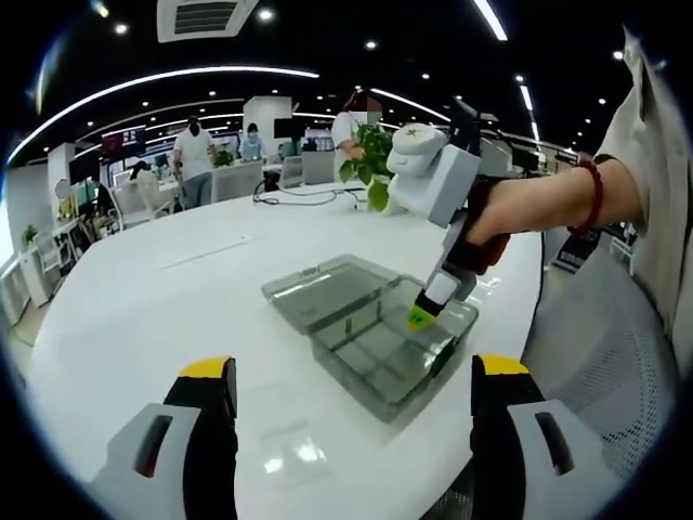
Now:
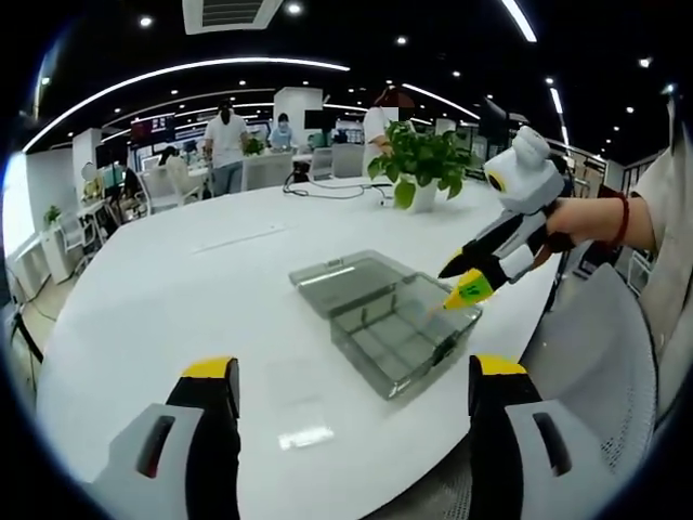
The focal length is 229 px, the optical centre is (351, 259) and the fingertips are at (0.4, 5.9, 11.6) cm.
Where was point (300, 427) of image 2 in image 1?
[290, 454]
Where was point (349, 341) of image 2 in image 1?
[333, 358]
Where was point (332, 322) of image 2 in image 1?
[313, 338]
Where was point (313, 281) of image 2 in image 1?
[288, 292]
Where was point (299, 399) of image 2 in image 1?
[284, 425]
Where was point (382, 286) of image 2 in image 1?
[365, 293]
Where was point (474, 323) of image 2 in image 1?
[471, 325]
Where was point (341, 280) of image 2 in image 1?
[318, 289]
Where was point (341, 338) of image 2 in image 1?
[324, 355]
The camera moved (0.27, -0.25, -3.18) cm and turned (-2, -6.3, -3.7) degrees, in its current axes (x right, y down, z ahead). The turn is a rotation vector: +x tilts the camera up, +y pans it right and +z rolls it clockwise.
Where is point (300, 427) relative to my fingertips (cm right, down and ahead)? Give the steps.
Same point in image 1: (290, 454)
Lens distortion: too large to triangulate
Depth by eye ≈ 16.9 cm
Right of the camera ≈ -4.8 cm
Down from the camera ≈ 15.9 cm
Offset = (right, down, depth) - fingertips = (-4.8, 15.9, 16.9) - (0.4, 5.9, 11.6) = (-5.2, 10.0, 5.3) cm
Between the fingers? no
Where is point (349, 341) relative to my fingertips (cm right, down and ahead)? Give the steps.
Same point in image 1: (333, 358)
Lens distortion: small
Corrected for the turn = (333, 358) rotated by (2, 6.3, 3.7) degrees = (352, 348)
Disparity in y = 348 - 341 = 7 px, too small to triangulate
Depth by eye ≈ 21.8 cm
Right of the camera ≈ -0.3 cm
Down from the camera ≈ 8.2 cm
Offset = (right, down, depth) - fingertips = (-0.3, 8.2, 21.8) - (0.4, 5.9, 11.6) = (-0.7, 2.3, 10.2) cm
Between the fingers? no
